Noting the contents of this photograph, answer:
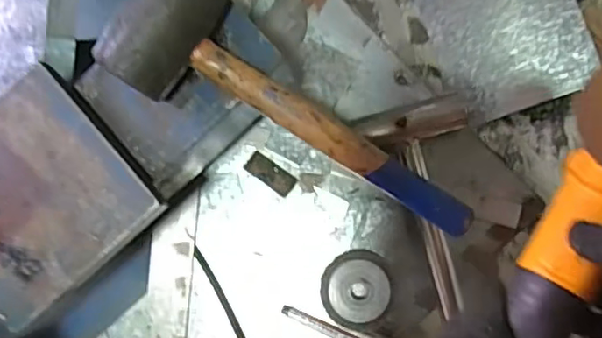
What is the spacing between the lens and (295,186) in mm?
623

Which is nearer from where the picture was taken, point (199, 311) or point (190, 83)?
point (190, 83)

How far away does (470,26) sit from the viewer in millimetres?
1136

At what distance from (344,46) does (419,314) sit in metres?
0.282

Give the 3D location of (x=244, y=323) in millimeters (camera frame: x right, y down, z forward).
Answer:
(-58, 157, 616)

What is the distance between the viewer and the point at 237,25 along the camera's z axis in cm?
46.3

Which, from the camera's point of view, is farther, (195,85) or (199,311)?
(199,311)

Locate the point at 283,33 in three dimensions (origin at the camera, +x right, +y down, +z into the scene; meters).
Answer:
(-0.019, -0.142, 0.627)

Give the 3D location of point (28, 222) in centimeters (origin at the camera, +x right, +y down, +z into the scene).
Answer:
(-20.2, 4.0, 44.0)

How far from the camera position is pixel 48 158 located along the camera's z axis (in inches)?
17.42

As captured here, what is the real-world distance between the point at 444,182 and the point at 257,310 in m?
0.231

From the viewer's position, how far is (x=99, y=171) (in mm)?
445

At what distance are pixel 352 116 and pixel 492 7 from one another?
639 mm

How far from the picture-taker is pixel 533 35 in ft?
3.636

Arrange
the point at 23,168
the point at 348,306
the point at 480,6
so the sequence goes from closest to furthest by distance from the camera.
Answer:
the point at 23,168 → the point at 348,306 → the point at 480,6

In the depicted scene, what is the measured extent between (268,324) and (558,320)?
277 millimetres

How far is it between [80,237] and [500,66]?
904 mm

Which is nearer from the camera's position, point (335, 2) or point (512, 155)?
point (335, 2)

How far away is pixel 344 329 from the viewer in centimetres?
60.4

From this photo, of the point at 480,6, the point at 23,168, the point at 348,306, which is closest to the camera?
the point at 23,168

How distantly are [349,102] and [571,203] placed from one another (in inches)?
9.39

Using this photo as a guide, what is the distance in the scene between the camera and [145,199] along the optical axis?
1.442 ft

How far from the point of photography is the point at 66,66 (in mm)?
530
